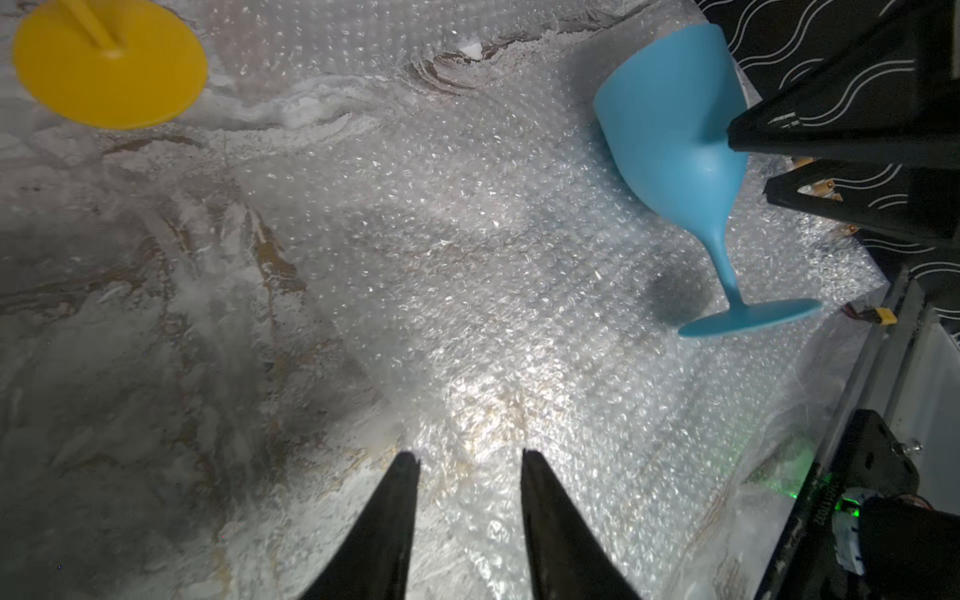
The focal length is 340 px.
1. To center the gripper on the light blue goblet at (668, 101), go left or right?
right
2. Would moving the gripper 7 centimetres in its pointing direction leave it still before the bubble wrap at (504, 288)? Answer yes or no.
yes
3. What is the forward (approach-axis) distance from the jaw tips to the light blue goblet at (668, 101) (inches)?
6.6
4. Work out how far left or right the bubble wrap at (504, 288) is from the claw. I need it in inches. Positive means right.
0.8
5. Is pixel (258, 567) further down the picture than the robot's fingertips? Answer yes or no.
yes
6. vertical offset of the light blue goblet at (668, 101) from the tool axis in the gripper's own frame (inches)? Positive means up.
3.6
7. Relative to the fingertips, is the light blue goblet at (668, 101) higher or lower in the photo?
higher
